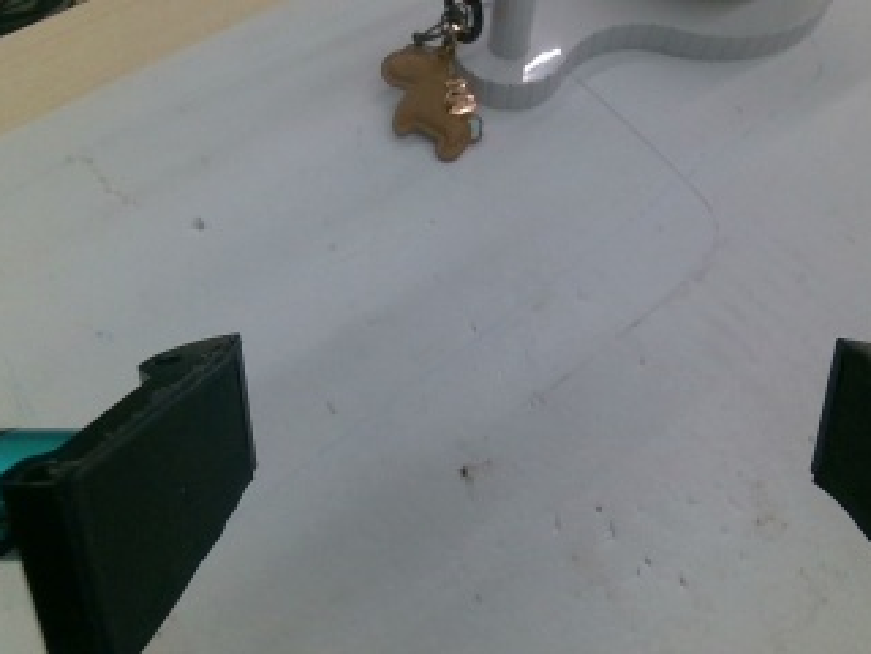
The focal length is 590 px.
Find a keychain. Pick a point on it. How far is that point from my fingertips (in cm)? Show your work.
Where the fingertips would meet: at (524, 366), depth ≈ 11.4 cm
Keychain: at (436, 113), depth ≈ 27.2 cm
Forward = object depth - fingertip depth = 27.2 - 11.4 = 15.8 cm
Right of the fingertips ≈ -2.7 cm
Down from the fingertips ≈ -10.6 cm
Total distance = √(forward² + right² + down²) = √(15.8² + (-2.7)² + (-10.6)²) = 19.2 cm
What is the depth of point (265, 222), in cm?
25.5
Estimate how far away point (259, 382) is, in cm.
22.9
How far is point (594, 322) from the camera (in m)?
0.249
